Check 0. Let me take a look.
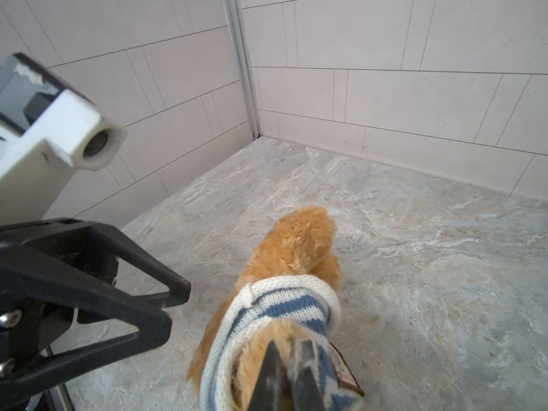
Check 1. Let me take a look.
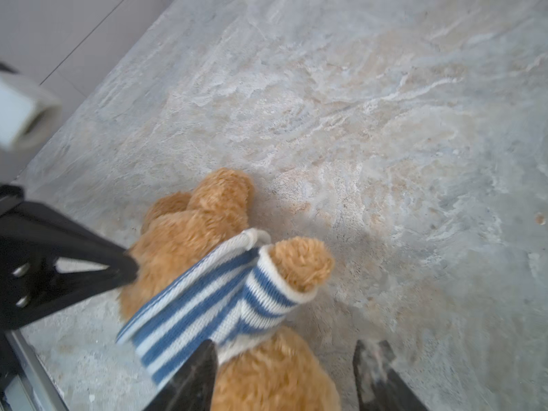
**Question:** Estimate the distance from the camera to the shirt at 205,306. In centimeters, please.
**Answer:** 14.7 centimeters.

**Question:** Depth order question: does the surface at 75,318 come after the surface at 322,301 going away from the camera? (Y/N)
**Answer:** Y.

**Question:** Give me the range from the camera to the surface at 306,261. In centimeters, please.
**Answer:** 15.5 centimeters.

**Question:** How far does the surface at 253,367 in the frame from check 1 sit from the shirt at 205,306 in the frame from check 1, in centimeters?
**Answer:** 4.6 centimeters.

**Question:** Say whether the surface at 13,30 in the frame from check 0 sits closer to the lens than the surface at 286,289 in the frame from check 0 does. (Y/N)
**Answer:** N.

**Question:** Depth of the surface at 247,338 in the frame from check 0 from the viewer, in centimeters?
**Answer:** 11.5 centimeters.

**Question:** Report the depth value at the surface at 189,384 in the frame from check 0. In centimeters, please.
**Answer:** 29.2 centimeters.

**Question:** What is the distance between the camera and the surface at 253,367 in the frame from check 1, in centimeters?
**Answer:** 13.3 centimeters.

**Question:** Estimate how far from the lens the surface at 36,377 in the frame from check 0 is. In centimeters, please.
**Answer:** 10.2 centimeters.

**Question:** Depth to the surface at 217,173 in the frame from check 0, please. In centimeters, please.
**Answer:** 69.2 centimeters.

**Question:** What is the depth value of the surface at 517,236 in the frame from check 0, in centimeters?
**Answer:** 38.4 centimeters.

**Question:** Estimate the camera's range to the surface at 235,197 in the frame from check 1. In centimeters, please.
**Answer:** 22.8 centimeters.

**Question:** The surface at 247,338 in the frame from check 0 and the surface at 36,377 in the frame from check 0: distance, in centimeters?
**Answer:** 9.5 centimeters.

